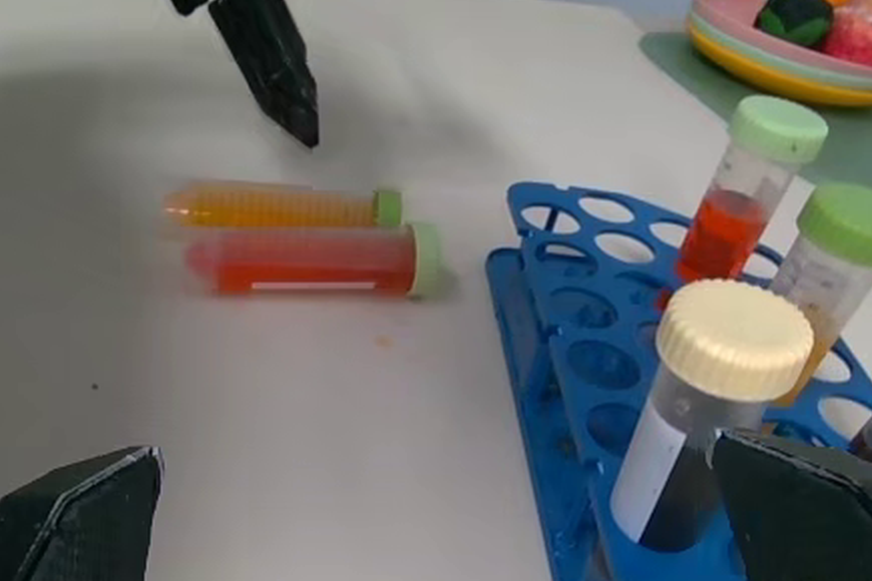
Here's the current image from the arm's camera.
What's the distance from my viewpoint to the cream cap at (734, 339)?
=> The depth is 18.1 centimeters.
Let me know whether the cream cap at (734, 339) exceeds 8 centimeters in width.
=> no
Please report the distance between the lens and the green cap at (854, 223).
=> 24.2 centimeters.
